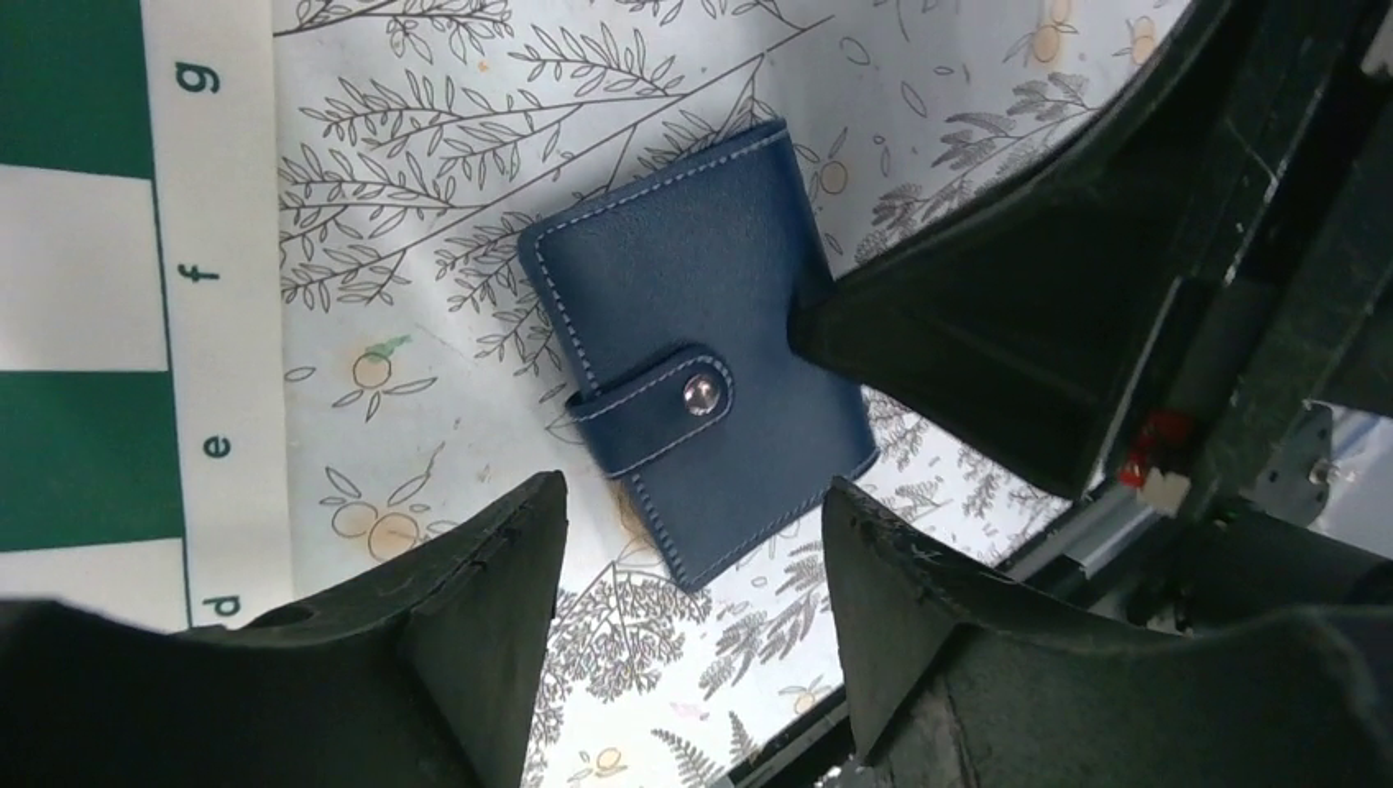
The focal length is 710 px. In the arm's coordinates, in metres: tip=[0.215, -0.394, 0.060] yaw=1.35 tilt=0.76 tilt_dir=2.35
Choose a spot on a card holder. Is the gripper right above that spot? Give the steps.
Card holder: pixel (674, 266)
Going straight down, the gripper lands at: (636, 450)
Gap right in the image ≈ 0.011 m
Gap up in the image ≈ 0.044 m
Image right, in the arm's axes = (cos(yaw), sin(yaw)) = (cos(1.35), sin(1.35)) = (0.219, 0.976)
Image up, in the arm's axes = (-sin(yaw), cos(yaw)) = (-0.976, 0.219)
Move = gap right × image right + gap up × image up = 0.011 × (0.219, 0.976) + 0.044 × (-0.976, 0.219) = (-0.041, 0.020) m
New position = tip + move = (0.215, -0.394) + (-0.041, 0.020) = (0.174, -0.374) m
Distance to move = √((-0.041)² + 0.020²) = 0.046 m
Lined up (within 0.02 m)? 0.046 ≥ 0.02, so no
